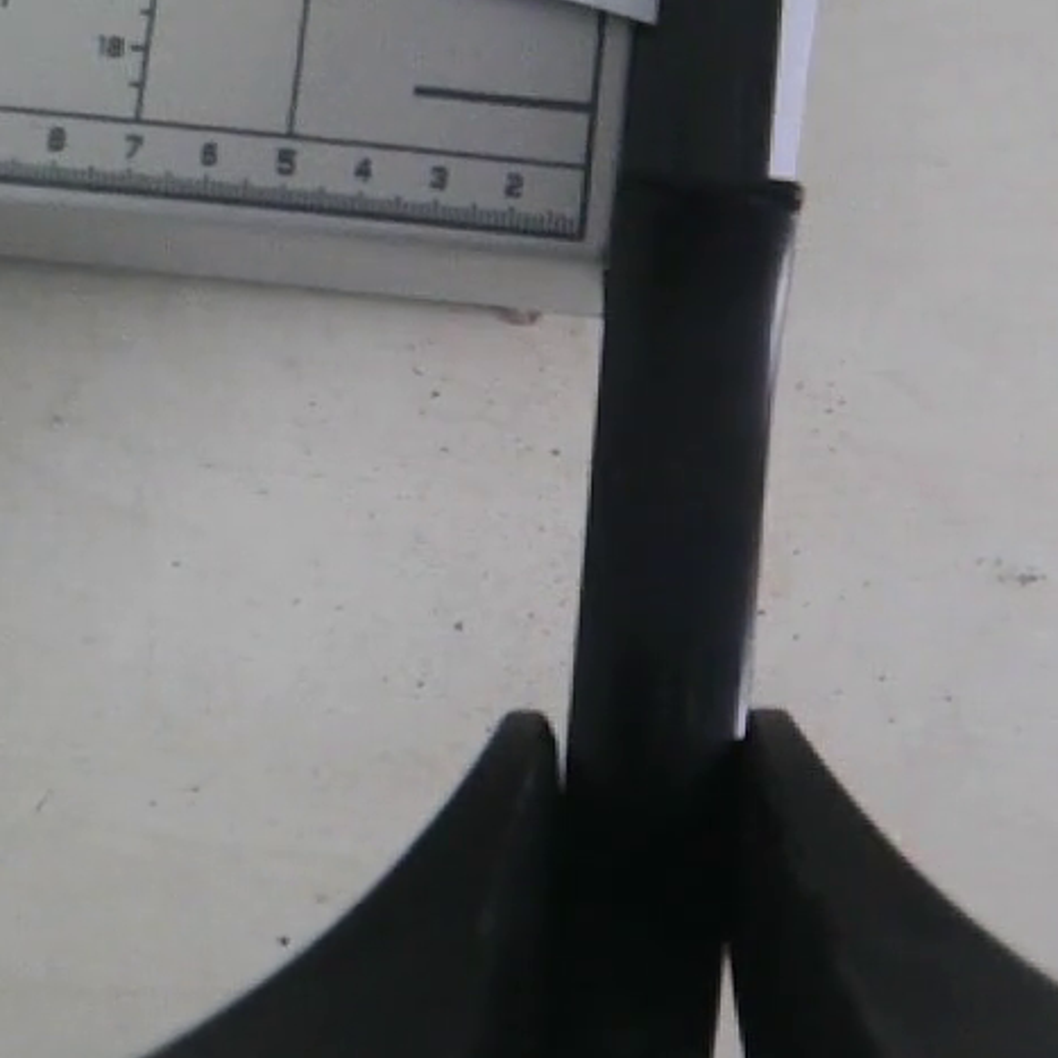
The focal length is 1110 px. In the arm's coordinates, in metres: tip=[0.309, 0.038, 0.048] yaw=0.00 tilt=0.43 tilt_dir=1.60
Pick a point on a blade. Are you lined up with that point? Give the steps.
Blade: pixel (671, 451)
Where the gripper would land: (637, 717)
Offset right in the picture ≈ 0.002 m
Offset up in the picture ≈ 0.035 m
Picture right, in the arm's axes = (cos(yaw), sin(yaw)) = (cos(0.00), sin(0.00)) = (1.000, 0.000)
Picture up, in the arm's axes = (-sin(yaw), cos(yaw)) = (0.000, 1.000)
Move = offset right × picture right + offset up × picture up = 0.002 × (1.000, 0.000) + 0.035 × (0.000, 1.000) = (0.002, 0.035) m
Target = tip + move = (0.309, 0.038) + (0.002, 0.035) = (0.311, 0.073) m
Distance to move = √(0.002² + 0.035²) = 0.035 m
Lined up (within 0.02 m)? 0.035 ≥ 0.02, so no
